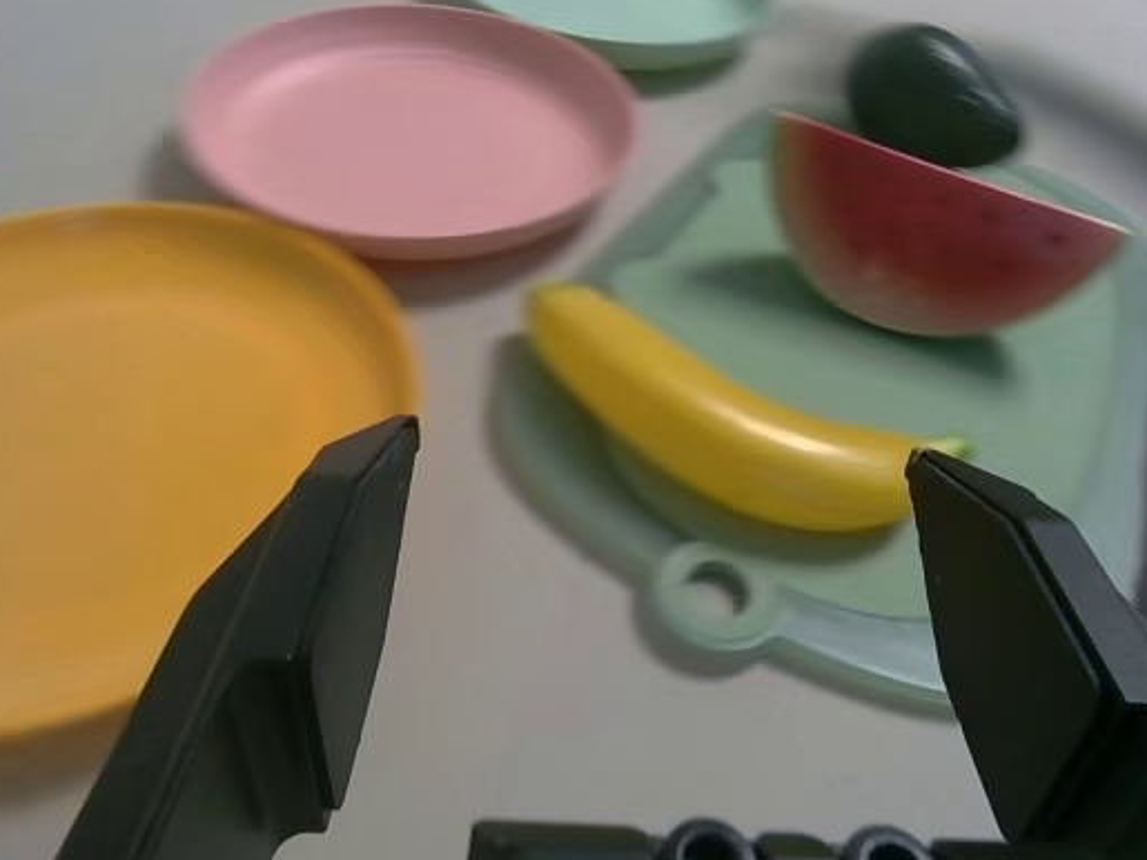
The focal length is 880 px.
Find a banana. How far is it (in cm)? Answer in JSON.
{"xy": [785, 468], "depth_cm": 25.6}
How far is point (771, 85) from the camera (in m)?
0.482
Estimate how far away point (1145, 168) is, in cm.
46.9
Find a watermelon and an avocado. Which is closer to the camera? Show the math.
Watermelon: pixel (925, 248), depth ≈ 31.6 cm
Avocado: pixel (925, 96), depth ≈ 41.0 cm
Comparison: 31.6 < 41.0
Answer: watermelon
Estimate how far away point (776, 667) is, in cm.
25.3
